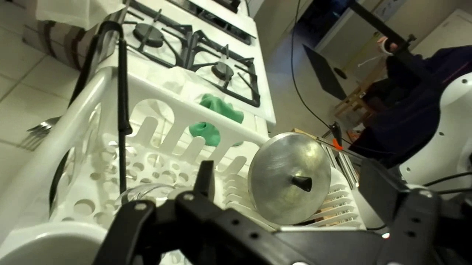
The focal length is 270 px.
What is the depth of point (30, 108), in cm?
38.8
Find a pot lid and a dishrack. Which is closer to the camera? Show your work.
Pot lid: at (278, 172), depth ≈ 45.4 cm
Dishrack: at (180, 109), depth ≈ 39.9 cm
Compare the depths: 39.9 < 45.4
Closer to the camera: dishrack
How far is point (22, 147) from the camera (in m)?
0.346
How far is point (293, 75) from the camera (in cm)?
337.7
